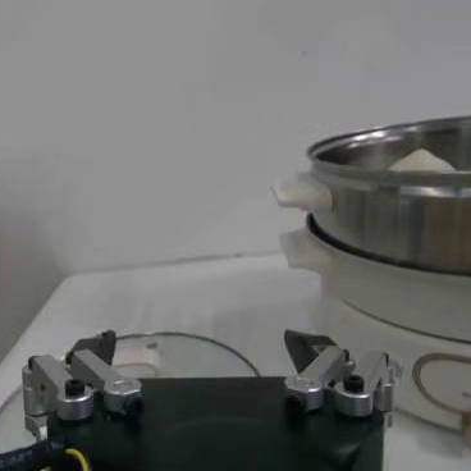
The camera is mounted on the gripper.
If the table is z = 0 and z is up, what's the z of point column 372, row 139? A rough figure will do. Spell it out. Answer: twenty-one centimetres
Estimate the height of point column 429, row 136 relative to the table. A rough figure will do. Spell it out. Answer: twenty centimetres
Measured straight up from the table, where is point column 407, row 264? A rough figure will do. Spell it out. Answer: fifteen centimetres
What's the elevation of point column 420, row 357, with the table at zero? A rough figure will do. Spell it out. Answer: seven centimetres
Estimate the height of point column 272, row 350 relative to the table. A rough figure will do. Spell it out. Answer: zero centimetres
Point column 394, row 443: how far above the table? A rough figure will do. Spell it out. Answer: zero centimetres
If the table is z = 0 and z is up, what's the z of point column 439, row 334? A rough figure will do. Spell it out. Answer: ten centimetres
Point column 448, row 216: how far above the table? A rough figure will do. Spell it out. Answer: nineteen centimetres
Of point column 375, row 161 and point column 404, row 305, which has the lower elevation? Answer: point column 404, row 305
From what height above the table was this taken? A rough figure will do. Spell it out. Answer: twenty-nine centimetres
